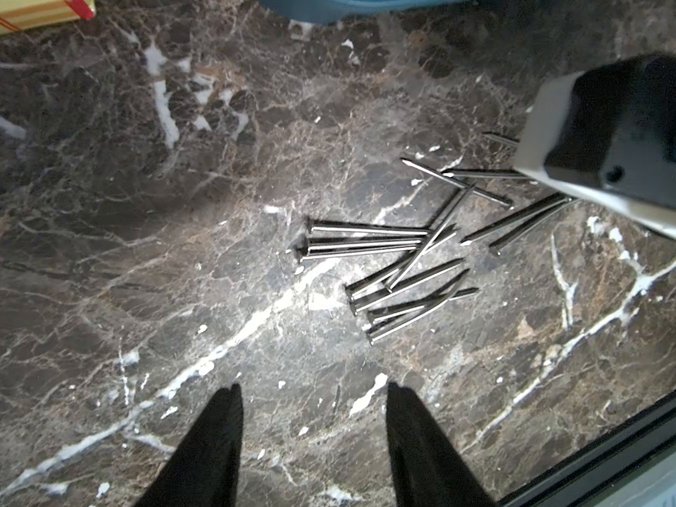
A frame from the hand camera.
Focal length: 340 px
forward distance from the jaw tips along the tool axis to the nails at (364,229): 0.091 metres
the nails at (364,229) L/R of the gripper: right
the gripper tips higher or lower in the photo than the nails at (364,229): lower
